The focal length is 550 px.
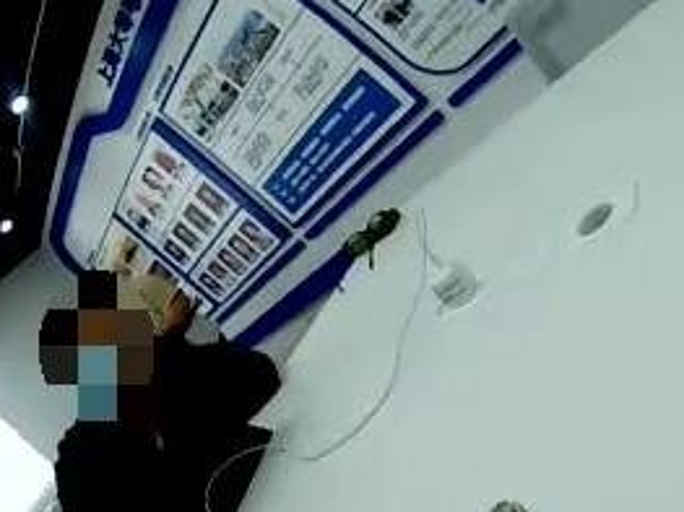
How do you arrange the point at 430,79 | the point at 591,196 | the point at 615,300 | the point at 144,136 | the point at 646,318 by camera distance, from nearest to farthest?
the point at 646,318 < the point at 615,300 < the point at 591,196 < the point at 430,79 < the point at 144,136

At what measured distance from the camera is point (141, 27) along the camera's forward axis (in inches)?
104.84

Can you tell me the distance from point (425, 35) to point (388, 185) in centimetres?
82.2

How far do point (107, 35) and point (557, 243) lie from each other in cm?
302.6

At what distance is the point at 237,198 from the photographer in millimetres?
3221

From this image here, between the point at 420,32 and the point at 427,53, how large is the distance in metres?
0.098

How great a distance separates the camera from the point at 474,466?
339 millimetres

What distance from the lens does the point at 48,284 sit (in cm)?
464.0

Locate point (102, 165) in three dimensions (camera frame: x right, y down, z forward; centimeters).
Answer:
(-164.7, -66.6, 353.1)

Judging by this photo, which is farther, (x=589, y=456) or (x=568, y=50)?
(x=568, y=50)

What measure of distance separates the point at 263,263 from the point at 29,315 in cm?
256.8

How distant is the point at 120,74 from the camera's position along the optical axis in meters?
2.938

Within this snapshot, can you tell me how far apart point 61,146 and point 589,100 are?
3.811 metres

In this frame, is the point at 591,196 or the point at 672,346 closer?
the point at 672,346

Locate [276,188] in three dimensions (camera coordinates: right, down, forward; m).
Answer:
(-0.358, -0.381, 3.037)

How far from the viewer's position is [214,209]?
11.001 ft

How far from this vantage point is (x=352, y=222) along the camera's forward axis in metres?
2.974

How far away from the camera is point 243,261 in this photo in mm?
3558

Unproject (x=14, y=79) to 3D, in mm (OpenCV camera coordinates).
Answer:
(-2141, -1252, 3065)

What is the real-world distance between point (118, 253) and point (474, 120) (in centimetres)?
306.2

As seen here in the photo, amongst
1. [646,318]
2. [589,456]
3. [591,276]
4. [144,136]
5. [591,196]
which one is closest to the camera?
[589,456]

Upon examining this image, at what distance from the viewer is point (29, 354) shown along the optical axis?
4.262m

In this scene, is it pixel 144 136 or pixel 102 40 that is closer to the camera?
pixel 102 40
